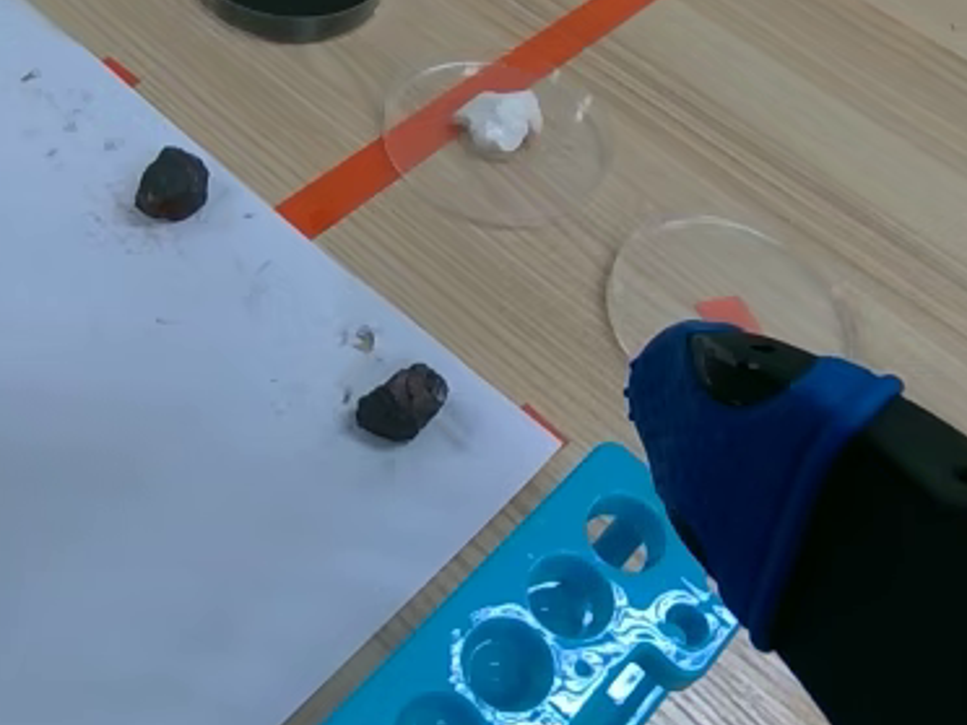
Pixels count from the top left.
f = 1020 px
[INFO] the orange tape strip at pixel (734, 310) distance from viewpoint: 37.0 cm
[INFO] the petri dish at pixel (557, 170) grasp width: 9.1 cm
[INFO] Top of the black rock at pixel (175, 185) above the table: 1.8 cm
